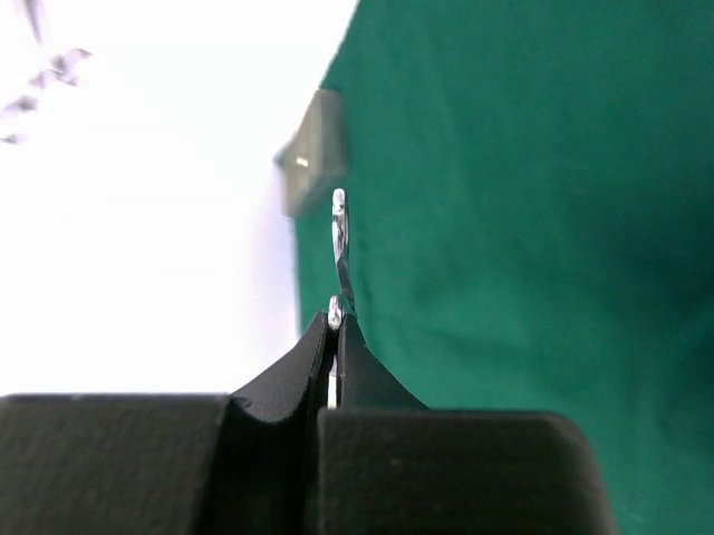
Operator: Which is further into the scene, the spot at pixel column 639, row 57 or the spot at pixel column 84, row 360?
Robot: the spot at pixel column 84, row 360
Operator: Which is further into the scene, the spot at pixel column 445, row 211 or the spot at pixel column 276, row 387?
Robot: the spot at pixel column 445, row 211
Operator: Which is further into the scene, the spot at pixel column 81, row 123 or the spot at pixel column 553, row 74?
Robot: the spot at pixel column 81, row 123
